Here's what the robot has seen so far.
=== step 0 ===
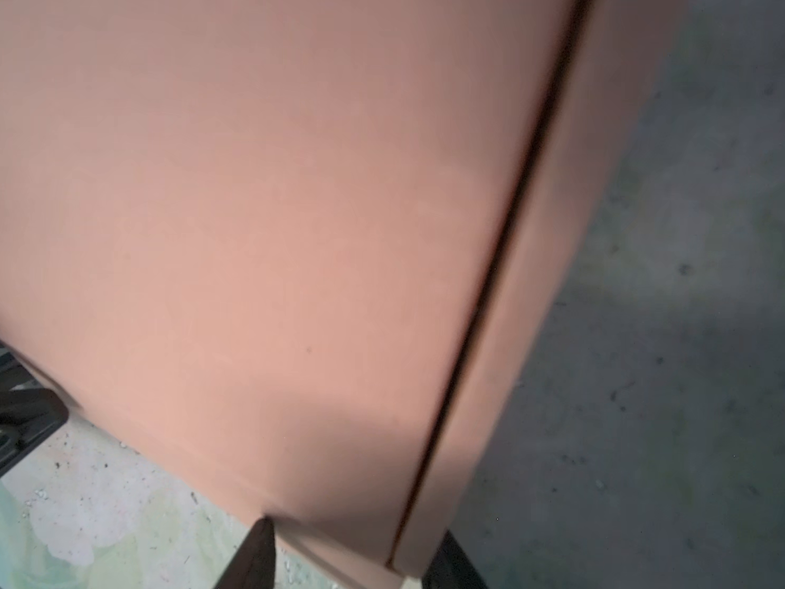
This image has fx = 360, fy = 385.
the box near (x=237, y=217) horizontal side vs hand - left
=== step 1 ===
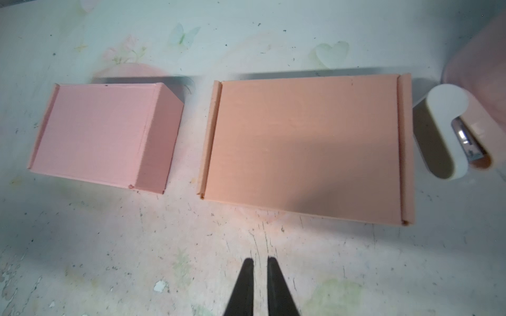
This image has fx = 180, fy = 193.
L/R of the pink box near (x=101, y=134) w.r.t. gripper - left
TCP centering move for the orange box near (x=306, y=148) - 4.0cm to the right and 3.7cm up
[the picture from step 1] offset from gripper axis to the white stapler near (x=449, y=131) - 14.2cm to the right and 5.0cm up
